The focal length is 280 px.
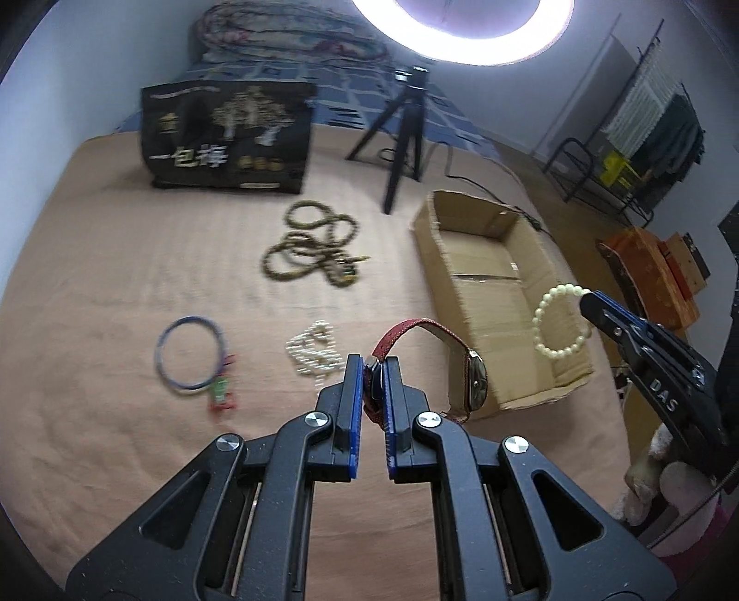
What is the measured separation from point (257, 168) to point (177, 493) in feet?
1.137

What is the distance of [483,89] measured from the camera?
1.337 metres

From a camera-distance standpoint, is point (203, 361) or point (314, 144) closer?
point (203, 361)

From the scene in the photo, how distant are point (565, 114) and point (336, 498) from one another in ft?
7.941

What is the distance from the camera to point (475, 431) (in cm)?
24.6

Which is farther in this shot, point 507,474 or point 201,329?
point 201,329

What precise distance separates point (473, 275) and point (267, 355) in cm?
26.3

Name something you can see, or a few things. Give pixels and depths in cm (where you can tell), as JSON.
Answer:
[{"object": "ring-light tripod", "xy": [402, 134]}, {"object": "black printed bag", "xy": [227, 139], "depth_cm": 27.8}, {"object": "bracelet", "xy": [561, 324]}, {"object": "brown bead necklace", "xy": [310, 248]}, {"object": "white pearl strand", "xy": [312, 352]}, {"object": "red-green charm", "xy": [221, 391], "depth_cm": 20.7}]

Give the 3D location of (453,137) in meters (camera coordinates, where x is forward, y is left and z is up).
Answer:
(0.641, -0.214, 0.399)

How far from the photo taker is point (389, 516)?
0.186 metres

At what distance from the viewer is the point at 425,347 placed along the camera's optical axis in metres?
0.284

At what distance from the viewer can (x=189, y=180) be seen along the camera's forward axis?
30.1 centimetres

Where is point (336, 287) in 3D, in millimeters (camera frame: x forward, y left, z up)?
(294, 35, 5)

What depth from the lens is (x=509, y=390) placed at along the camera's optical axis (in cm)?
27.2

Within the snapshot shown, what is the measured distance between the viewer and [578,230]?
133.5cm

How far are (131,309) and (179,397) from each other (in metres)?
0.108

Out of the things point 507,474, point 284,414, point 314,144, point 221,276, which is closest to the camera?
point 507,474

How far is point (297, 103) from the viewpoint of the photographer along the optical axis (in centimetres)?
26.3
